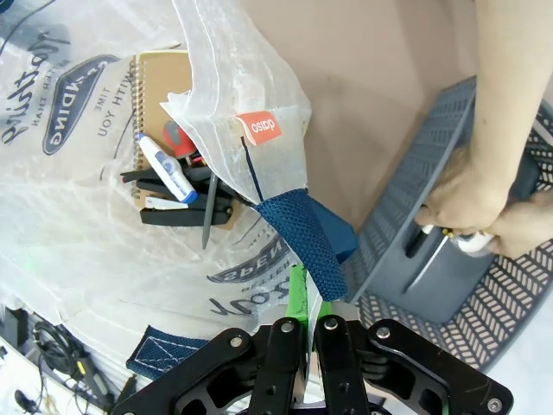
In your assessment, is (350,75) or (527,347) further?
(527,347)

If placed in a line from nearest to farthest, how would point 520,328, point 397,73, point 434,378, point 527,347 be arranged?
1. point 434,378
2. point 520,328
3. point 397,73
4. point 527,347

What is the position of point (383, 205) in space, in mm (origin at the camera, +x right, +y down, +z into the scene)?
(121, -9, 343)

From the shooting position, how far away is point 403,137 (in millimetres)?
357

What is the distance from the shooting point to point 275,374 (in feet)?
0.273

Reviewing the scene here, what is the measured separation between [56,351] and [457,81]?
0.917 metres

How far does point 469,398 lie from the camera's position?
0.065 metres

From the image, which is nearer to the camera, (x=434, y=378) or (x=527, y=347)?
(x=434, y=378)

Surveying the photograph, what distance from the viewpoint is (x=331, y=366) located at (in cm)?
8.3

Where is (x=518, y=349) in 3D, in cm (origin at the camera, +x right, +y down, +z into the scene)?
(46.7, 26.4, 43.6)

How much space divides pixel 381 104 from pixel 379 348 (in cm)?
32.4

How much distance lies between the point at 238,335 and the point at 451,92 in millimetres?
323

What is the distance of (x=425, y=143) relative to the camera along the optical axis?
0.980 ft

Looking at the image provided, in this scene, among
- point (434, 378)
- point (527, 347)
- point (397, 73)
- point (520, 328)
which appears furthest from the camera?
point (527, 347)

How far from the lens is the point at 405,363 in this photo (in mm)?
86

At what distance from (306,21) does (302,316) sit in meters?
0.344

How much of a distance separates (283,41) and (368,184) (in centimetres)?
20.3

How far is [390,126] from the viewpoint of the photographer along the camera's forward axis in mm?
355

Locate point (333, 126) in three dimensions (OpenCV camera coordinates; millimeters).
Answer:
(66, -103, 360)

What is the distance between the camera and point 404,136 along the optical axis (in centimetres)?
35.7

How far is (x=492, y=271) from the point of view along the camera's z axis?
1.224 ft

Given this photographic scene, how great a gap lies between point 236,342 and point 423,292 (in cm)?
39.3

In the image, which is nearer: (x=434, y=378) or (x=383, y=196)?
(x=434, y=378)
